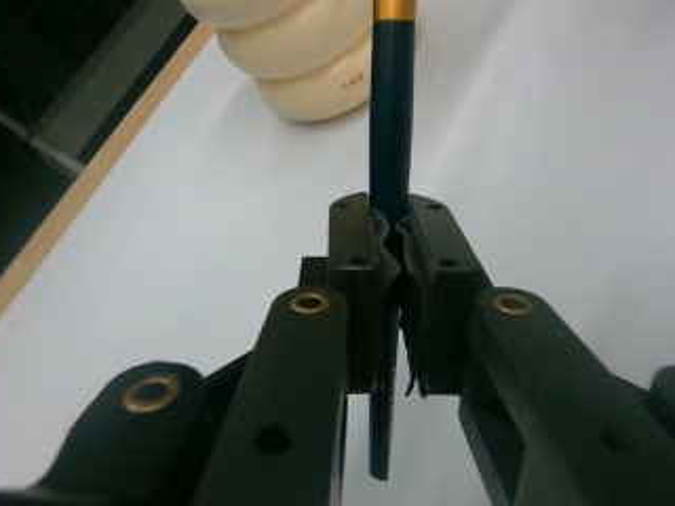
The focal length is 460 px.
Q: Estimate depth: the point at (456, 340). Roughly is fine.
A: ~8 centimetres.
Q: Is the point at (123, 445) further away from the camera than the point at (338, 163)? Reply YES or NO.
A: NO.
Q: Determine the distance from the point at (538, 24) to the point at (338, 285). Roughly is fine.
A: ~21 centimetres.
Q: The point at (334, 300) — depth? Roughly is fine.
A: ~7 centimetres.
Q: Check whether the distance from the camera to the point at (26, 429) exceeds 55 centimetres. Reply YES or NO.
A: NO.
